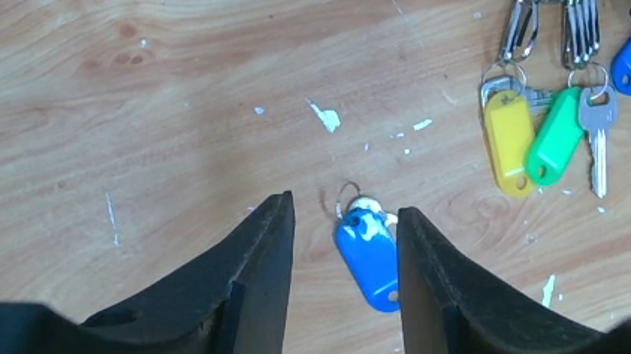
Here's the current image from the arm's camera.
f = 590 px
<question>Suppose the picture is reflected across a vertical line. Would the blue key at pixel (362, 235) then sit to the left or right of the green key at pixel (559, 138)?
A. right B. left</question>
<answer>A</answer>
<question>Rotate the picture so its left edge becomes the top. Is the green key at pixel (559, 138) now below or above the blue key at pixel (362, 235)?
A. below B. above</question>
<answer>A</answer>
